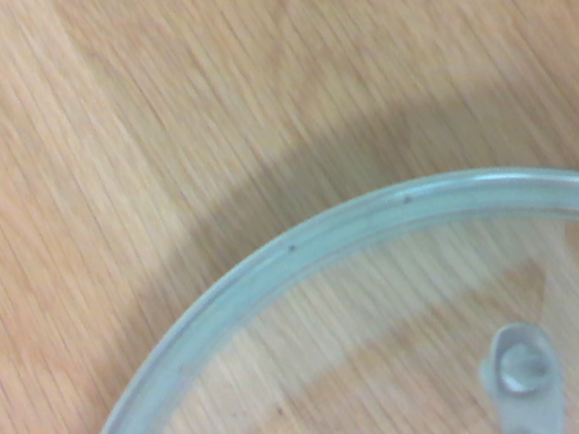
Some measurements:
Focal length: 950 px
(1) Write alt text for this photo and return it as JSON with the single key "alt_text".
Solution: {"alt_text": "Slightly blurry close-up of part of a round, clear object with a pale rim on a wood-grain surface"}
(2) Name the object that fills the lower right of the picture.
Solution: It is a round, clear object with a thick pale rim, which looks like a transparent lid.
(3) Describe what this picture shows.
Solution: A round, transparent object with a pale greenish-grey rim, probably a lid, is partly in view over a light brown wood-grain surface, with a soft shadow beside it.
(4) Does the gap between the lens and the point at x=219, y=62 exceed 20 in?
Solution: No
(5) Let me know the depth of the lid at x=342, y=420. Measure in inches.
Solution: It's roughly 8 in from the lens.
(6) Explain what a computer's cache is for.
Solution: A cache keeps recently or frequently used data somewhere quick to reach so the computer can get it again faster.
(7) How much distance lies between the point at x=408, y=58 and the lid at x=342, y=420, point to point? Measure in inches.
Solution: About 3 in apart.
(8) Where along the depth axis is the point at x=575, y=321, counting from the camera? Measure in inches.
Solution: Somewhere near 8 in.
